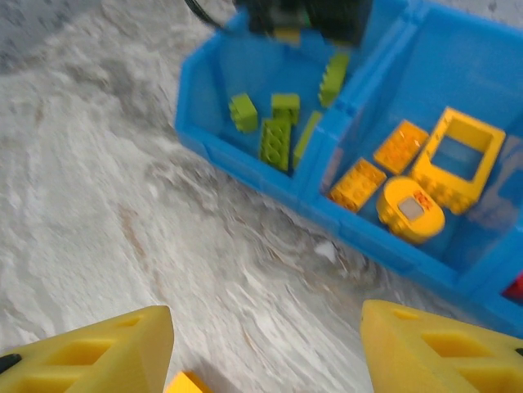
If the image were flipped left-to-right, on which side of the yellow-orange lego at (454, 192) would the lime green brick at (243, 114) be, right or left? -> Right
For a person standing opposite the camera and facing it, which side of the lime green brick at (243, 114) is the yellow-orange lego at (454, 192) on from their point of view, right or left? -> Left
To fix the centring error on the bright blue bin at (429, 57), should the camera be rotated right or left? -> Right
